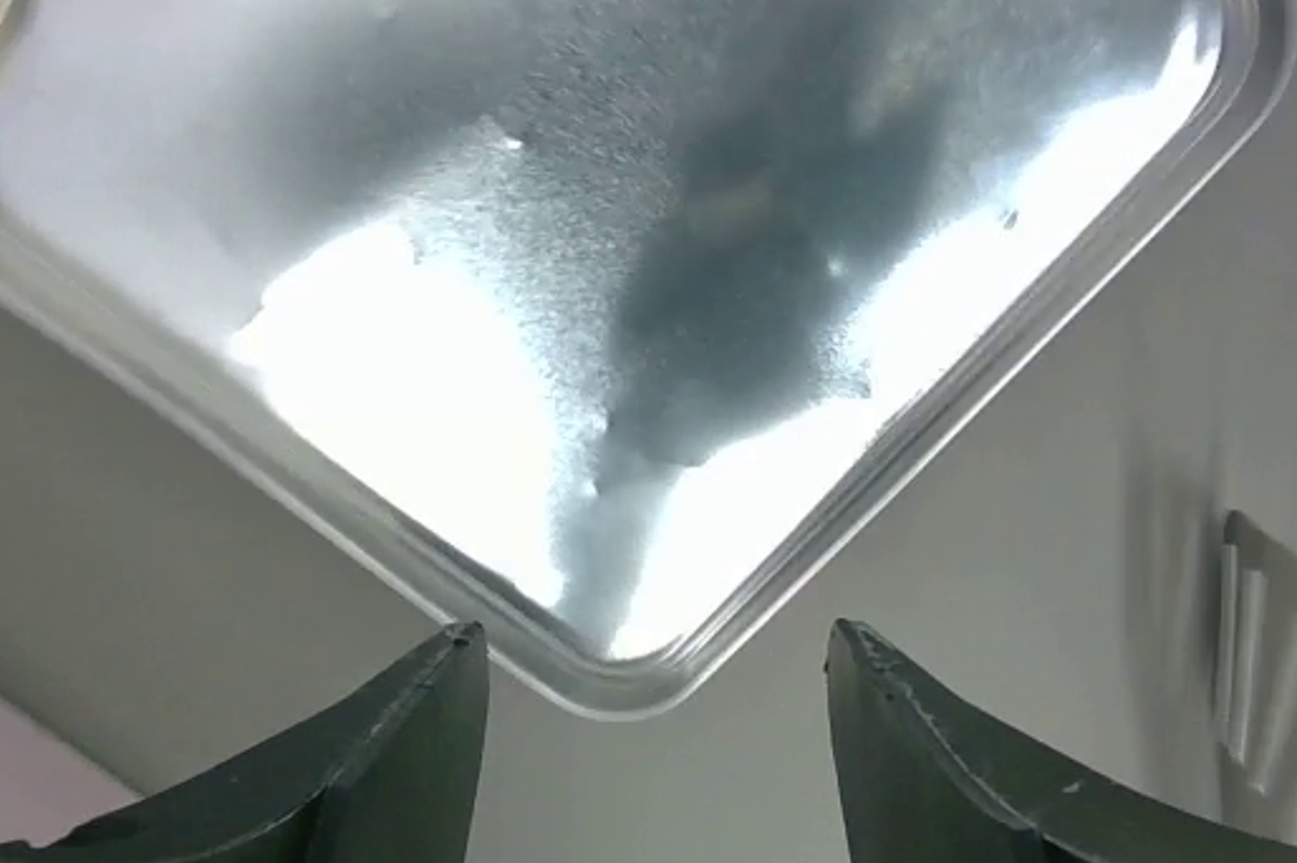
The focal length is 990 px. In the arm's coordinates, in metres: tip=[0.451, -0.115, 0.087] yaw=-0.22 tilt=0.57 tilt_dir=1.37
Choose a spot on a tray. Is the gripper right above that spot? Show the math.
Tray: at (581, 253)
Spot straight below the gripper: (662, 528)
Error right in the image ≈ -0.014 m
Error up in the image ≈ 0.055 m
Image right, in the arm's axes = (cos(yaw), sin(yaw)) = (cos(-0.22), sin(-0.22)) = (0.976, -0.218)
Image up, in the arm's axes = (-sin(yaw), cos(yaw)) = (0.218, 0.976)
Move = error right × image right + error up × image up = -0.014 × (0.976, -0.218) + 0.055 × (0.218, 0.976) = (-0.002, 0.057) m
New position = tip + move = (0.451, -0.115) + (-0.002, 0.057) = (0.449, -0.058) m
Distance to move = √((-0.002)² + 0.057²) = 0.057 m
Lined up (within 0.02 m)? 0.057 ≥ 0.02, so no
